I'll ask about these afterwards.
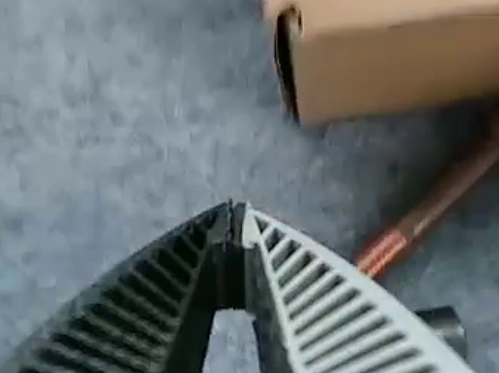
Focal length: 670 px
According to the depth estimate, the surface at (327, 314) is 9.8 cm from the camera.
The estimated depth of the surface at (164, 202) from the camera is 18.2 cm.
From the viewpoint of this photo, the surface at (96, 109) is 19.2 cm away.
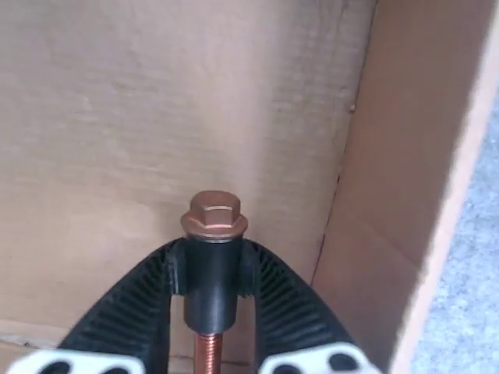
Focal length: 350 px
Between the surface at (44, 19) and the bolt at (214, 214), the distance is 10.7 cm.
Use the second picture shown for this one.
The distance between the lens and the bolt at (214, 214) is 10.9 cm.
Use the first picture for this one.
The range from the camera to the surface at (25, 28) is 20.1 cm.
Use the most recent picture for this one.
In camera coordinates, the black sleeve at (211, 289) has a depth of 11.5 cm.
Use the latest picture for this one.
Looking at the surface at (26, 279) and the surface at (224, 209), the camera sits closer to the surface at (224, 209).
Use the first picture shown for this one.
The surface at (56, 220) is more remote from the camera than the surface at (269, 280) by 7.8 cm.
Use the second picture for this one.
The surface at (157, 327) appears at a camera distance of 8.7 cm.
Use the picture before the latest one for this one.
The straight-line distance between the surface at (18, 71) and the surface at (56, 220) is 4.8 cm.
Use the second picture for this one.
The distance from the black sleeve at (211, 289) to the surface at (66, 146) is 8.8 cm.
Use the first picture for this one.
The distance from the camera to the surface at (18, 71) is 19.8 cm.
